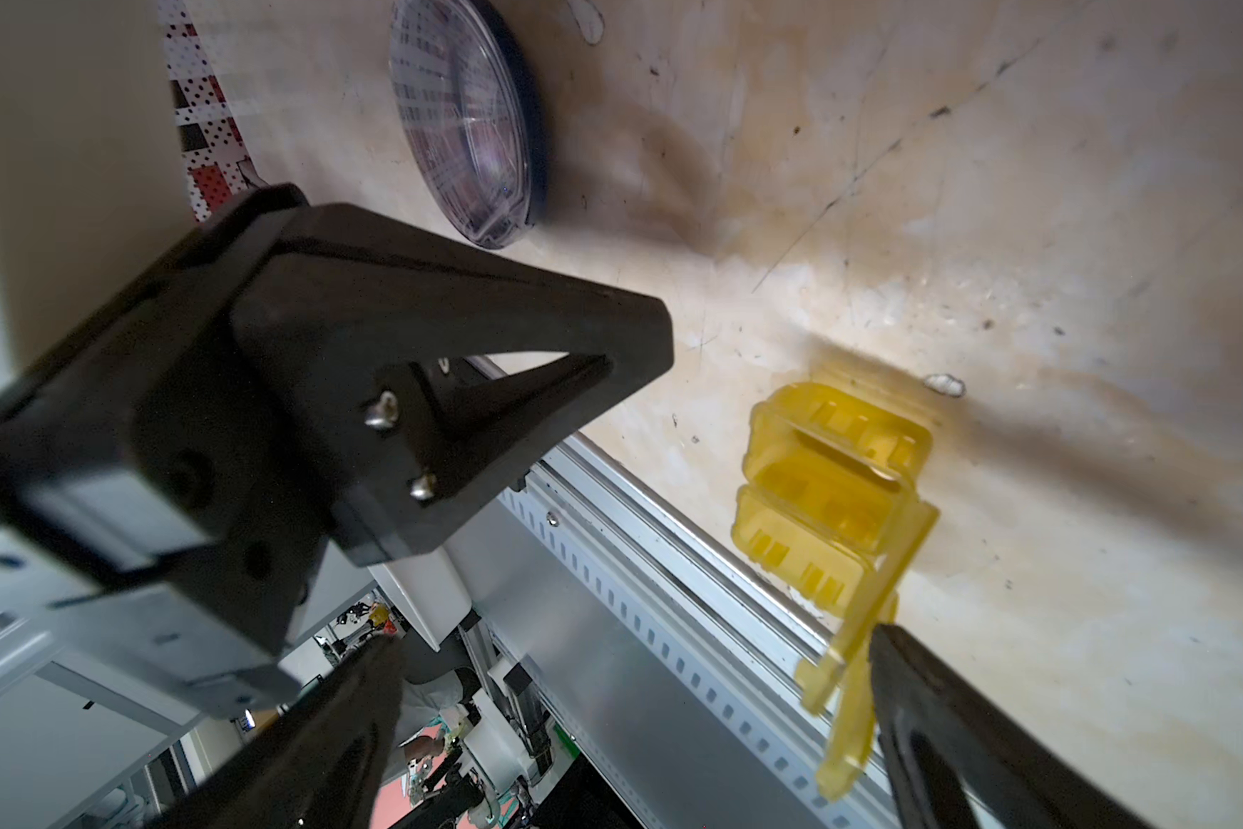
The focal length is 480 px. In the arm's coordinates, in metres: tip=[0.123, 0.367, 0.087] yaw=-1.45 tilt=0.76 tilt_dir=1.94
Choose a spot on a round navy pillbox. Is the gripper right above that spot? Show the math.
Round navy pillbox: at (467, 110)
Going straight down, the gripper lands at: (816, 456)
Gap right in the image ≈ -0.126 m
Gap up in the image ≈ 0.075 m
Image right, in the arm's axes = (cos(yaw), sin(yaw)) = (cos(-1.45), sin(-1.45)) = (0.121, -0.993)
Image up, in the arm's axes = (-sin(yaw), cos(yaw)) = (0.993, 0.121)
Move = gap right × image right + gap up × image up = -0.126 × (0.121, -0.993) + 0.075 × (0.993, 0.121) = (0.059, 0.134) m
Goal = tip + move = (0.123, 0.367) + (0.059, 0.134) = (0.182, 0.501) m
Length of the move = √(0.059² + 0.134²) = 0.146 m
Lined up (within 0.02 m)? 0.146 ≥ 0.02, so no
